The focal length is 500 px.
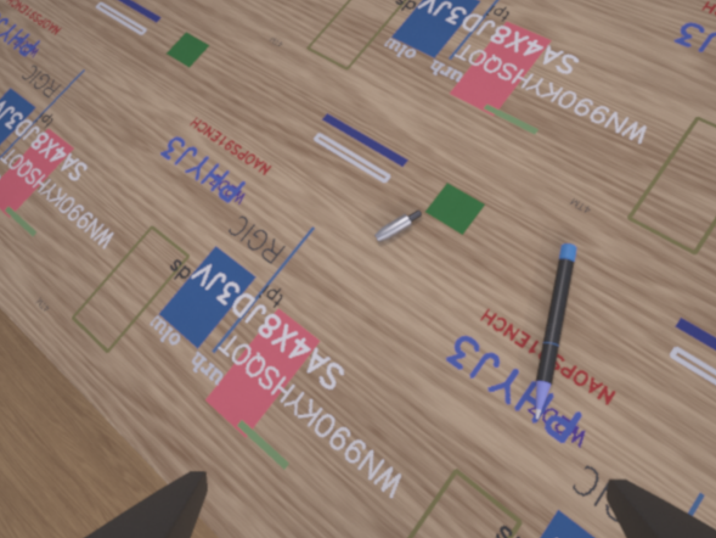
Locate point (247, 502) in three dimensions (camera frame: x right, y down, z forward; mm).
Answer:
(-73, 155, 336)

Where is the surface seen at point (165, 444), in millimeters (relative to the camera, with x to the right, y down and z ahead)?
(-136, 125, 360)

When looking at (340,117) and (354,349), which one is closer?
(354,349)

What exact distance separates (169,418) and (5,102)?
0.371 meters

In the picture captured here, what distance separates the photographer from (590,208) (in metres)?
0.355

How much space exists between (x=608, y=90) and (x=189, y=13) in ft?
1.282

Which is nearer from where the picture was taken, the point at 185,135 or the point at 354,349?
the point at 354,349

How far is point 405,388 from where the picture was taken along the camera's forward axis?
0.340 meters

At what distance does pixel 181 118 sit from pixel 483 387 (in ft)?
1.128

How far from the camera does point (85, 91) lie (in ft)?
1.600

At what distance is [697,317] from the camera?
319 mm

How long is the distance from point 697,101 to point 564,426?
0.257 metres

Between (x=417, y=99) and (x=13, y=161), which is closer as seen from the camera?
(x=417, y=99)

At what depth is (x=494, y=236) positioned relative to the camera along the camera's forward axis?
1.188 ft

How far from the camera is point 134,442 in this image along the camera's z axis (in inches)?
14.36

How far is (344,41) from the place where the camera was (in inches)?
17.58

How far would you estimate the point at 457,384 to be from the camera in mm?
334
